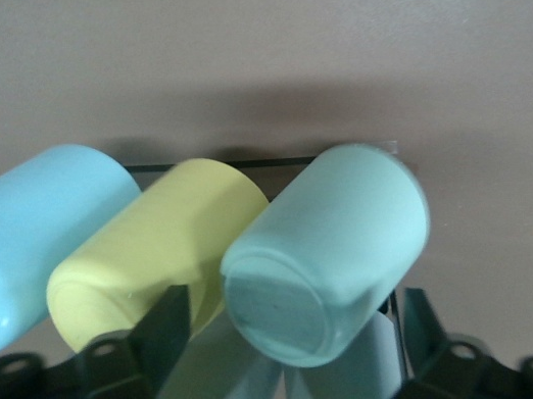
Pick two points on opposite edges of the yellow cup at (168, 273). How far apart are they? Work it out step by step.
Physical span ≈ 6.3 cm
Opposite edges: (118, 214), (210, 321)
Span in the image = √((210 − 118)² + (321 − 214)²) = 141 px
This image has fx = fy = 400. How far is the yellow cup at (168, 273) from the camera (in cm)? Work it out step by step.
Distance from the camera = focal length × physical span ÷ span in the image = 400 × 6.3 ÷ 141 = 17.9 cm
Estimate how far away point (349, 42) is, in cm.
27.0
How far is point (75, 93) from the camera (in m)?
0.289
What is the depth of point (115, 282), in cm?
14.8
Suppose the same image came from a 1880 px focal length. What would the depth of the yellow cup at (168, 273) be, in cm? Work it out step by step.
Distance from the camera = focal length × physical span ÷ span in the image = 1880 × 6.3 ÷ 141 = 84.0 cm
